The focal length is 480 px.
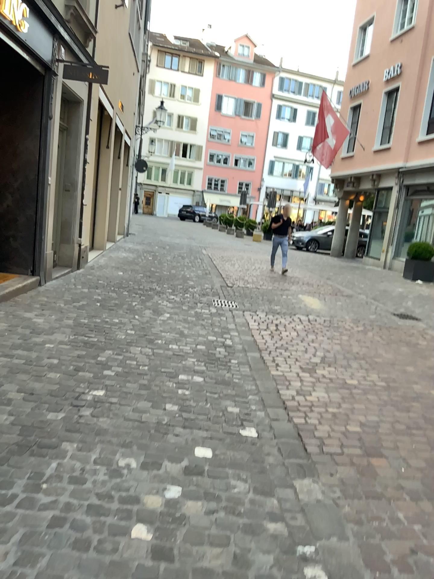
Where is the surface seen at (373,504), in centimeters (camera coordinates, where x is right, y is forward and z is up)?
(74, 229, -105)

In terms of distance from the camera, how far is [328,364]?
452 cm

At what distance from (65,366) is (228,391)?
1.21 meters

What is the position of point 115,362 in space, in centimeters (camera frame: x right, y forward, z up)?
(-80, 380, -62)

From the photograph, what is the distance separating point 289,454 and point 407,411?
43.1 inches

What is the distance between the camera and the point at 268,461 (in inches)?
104

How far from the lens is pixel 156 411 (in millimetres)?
3035

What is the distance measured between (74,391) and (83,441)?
25.8 inches

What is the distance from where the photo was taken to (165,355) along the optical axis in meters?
4.18

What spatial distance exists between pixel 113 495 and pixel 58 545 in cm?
37

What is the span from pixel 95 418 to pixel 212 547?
117 cm

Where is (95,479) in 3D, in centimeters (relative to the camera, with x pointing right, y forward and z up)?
(-55, 219, -89)

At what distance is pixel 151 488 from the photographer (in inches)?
86.5

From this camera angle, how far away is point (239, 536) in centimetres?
197

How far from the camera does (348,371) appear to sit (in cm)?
433

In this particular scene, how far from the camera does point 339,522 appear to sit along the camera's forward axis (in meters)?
2.13

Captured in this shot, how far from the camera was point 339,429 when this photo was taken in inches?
123
